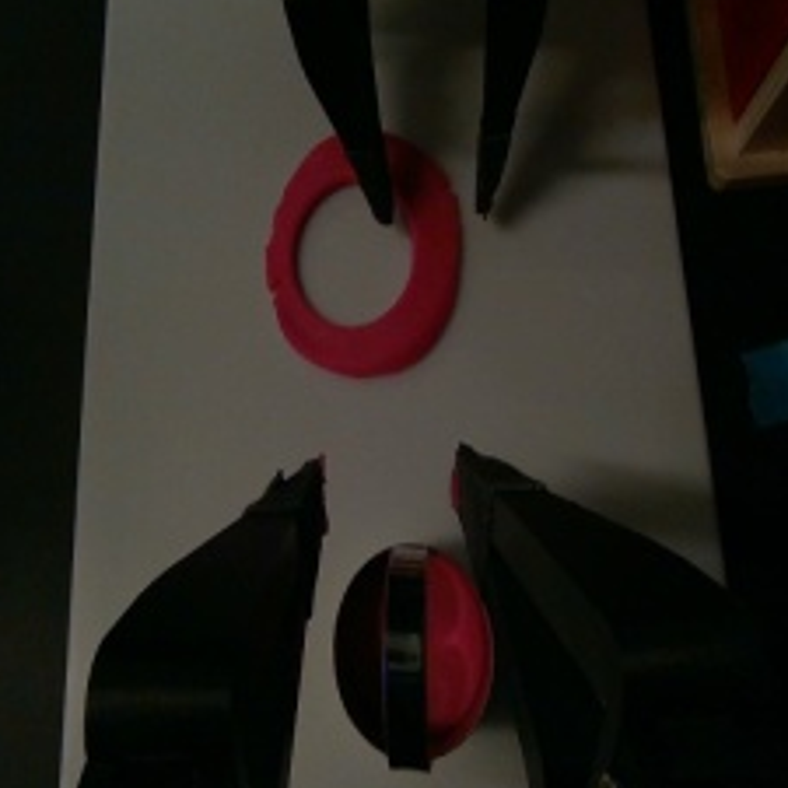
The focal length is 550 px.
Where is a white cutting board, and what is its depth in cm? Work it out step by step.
Position in the image: (565, 355)
Edge pixels: (86, 400), (702, 433)
Size in the image = √((702 − 86)² + (433 − 400)²) = 617 px
True size ≈ 25.7 cm
Distance from the camera = focal length × true size / size in the image = 550 × 25.7 / 617 = 22.9 cm
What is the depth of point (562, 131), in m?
0.237
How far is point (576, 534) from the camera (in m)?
0.095
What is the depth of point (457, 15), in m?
0.254
